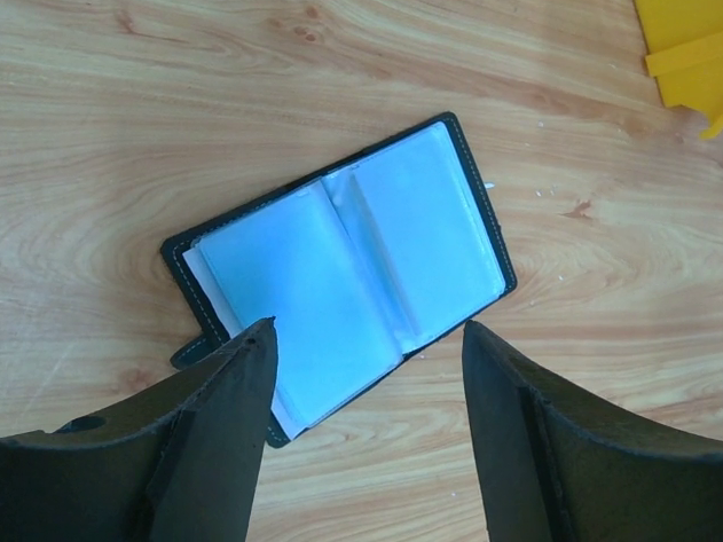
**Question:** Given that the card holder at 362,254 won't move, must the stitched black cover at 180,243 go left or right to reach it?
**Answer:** right

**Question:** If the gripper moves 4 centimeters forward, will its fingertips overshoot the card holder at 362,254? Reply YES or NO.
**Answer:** NO

